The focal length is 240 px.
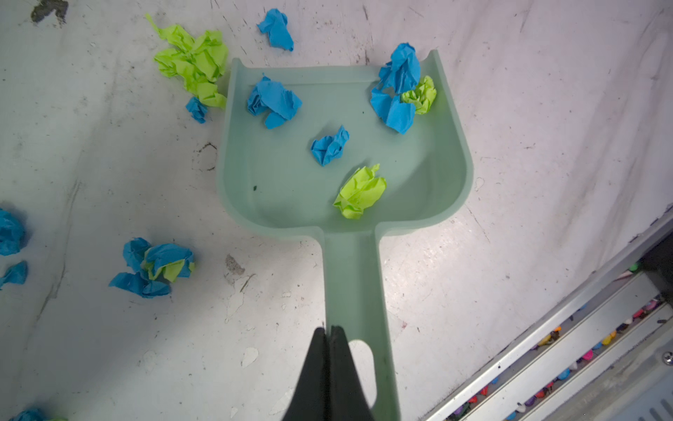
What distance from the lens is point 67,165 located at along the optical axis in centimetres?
19.5

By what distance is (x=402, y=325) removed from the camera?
0.191 meters

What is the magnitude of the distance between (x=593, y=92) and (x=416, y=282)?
19.5 cm

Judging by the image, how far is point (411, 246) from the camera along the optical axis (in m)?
0.190

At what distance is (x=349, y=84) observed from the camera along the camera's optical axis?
0.178 meters

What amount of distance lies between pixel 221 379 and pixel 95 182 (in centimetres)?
18.4

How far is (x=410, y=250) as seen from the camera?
0.190 m

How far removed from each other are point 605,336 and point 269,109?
314mm

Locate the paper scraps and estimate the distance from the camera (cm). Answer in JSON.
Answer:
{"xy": [330, 145], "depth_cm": 16.5}

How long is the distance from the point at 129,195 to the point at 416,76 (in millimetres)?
237

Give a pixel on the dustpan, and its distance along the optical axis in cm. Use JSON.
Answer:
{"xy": [277, 190], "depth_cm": 16.2}

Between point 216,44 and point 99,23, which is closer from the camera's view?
point 216,44

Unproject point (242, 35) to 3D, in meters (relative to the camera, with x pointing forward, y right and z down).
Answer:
(0.190, -0.070, -0.129)

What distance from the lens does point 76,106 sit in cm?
19.4

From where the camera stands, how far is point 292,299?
0.193 meters

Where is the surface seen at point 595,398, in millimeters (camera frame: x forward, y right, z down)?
(191, 214, 144)

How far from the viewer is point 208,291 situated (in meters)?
0.195

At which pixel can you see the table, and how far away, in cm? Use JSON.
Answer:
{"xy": [528, 109], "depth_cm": 18.6}

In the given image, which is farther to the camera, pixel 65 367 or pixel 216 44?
pixel 65 367
